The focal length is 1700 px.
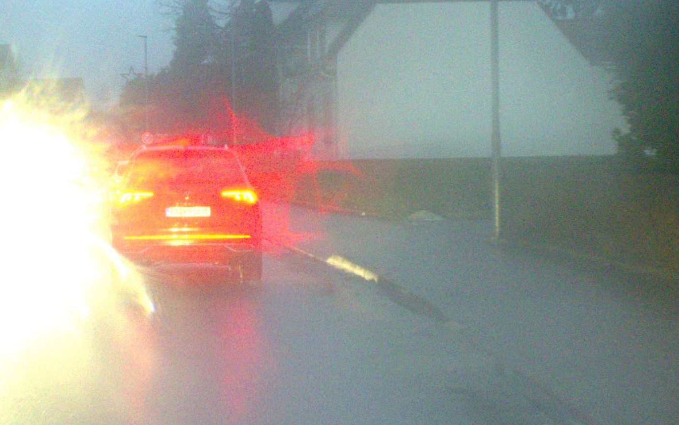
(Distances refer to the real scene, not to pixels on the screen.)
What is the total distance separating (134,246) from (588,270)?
6052 mm

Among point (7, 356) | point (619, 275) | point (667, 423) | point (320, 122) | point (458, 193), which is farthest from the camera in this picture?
point (320, 122)

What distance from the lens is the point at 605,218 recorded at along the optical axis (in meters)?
20.8

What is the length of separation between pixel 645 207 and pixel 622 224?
1.13m

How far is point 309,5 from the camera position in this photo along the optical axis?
7944cm

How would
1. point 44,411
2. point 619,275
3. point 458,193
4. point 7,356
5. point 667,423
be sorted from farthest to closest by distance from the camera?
point 458,193
point 619,275
point 7,356
point 44,411
point 667,423

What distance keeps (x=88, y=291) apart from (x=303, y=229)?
253 cm

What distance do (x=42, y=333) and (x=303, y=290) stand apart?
187 inches

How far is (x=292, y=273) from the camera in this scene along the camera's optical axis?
19202 mm

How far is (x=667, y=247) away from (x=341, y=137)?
44406 millimetres

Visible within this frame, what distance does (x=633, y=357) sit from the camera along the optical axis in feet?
40.9

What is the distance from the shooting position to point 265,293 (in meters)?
19.2

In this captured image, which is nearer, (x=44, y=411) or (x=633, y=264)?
(x=44, y=411)

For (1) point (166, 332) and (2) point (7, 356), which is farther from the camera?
(1) point (166, 332)

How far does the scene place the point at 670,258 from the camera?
1810 cm

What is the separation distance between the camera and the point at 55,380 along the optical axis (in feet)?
39.2

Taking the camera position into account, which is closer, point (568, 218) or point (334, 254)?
point (334, 254)

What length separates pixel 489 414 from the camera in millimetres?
10341

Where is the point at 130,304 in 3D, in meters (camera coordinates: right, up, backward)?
(-2.32, -1.01, -18.87)

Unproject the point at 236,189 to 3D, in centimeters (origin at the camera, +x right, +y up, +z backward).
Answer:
(-117, 26, -1927)

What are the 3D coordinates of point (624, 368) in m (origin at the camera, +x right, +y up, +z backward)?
(1.99, -1.08, -11.94)

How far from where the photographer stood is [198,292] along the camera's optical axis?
62.9 feet

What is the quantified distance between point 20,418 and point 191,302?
9.11 metres
